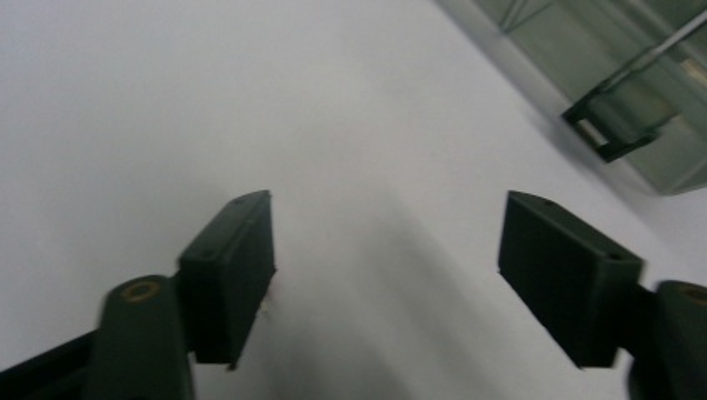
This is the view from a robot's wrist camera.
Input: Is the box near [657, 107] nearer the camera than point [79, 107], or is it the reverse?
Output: the box near [657, 107]
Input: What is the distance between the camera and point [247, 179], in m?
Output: approximately 0.146 metres
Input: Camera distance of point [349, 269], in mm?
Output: approximately 138 millimetres
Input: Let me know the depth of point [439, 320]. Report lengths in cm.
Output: approximately 13.4 centimetres
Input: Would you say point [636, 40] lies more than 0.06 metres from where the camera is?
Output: yes
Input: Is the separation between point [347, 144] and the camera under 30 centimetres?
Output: yes
